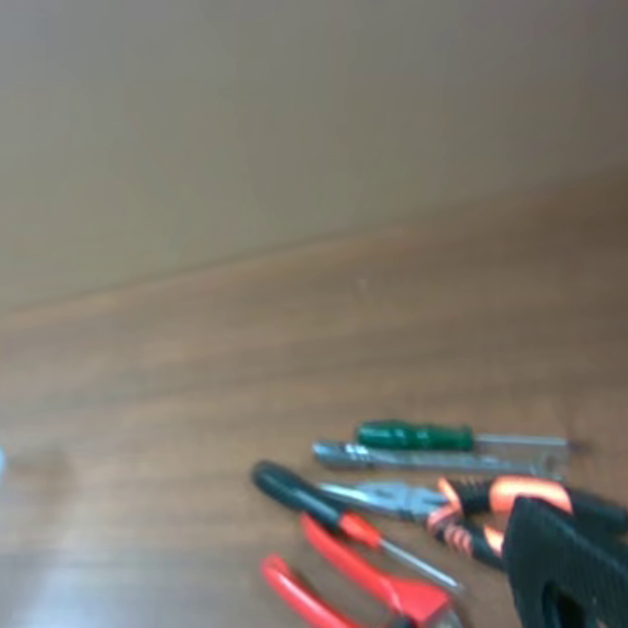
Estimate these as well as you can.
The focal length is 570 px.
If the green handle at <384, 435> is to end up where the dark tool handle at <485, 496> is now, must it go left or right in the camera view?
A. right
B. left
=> A
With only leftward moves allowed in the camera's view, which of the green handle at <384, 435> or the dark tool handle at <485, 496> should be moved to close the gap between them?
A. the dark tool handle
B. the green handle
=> A
